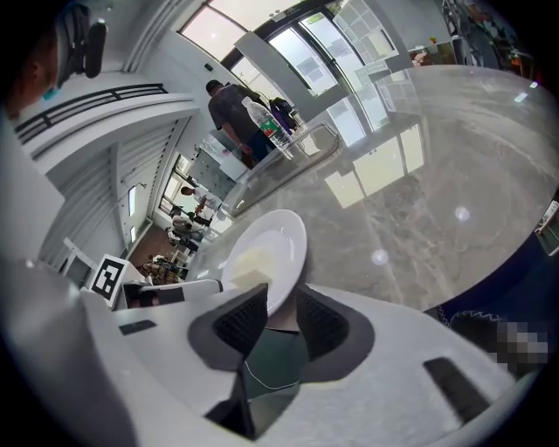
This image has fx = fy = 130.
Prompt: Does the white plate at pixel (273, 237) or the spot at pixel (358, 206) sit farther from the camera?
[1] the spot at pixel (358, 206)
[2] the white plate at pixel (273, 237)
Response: 2

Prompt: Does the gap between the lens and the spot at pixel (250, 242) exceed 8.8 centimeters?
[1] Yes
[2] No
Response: 1

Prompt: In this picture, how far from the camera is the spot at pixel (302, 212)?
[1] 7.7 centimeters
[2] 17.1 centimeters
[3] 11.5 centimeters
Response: 2

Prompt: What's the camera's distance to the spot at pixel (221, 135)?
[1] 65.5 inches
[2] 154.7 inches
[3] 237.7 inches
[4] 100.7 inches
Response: 4

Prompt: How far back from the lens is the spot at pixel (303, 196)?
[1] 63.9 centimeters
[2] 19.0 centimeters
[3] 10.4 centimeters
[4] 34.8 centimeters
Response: 2

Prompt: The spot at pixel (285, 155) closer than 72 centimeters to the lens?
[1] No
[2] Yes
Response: 2

